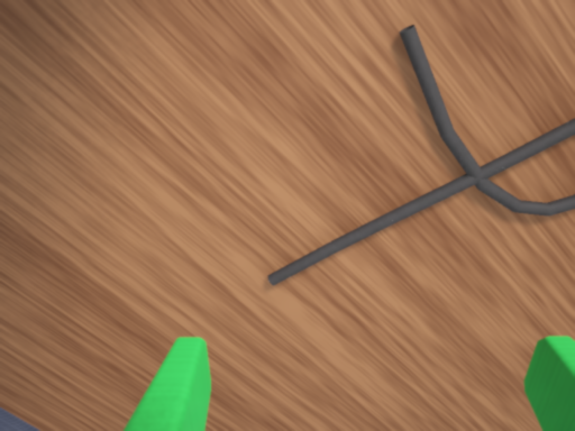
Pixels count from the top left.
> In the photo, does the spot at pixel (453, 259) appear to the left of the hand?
no
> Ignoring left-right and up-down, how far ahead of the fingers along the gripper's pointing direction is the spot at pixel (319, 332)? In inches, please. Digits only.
4.5
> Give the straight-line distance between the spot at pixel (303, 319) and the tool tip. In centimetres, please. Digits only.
14.9
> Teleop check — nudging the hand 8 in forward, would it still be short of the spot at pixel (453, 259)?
no
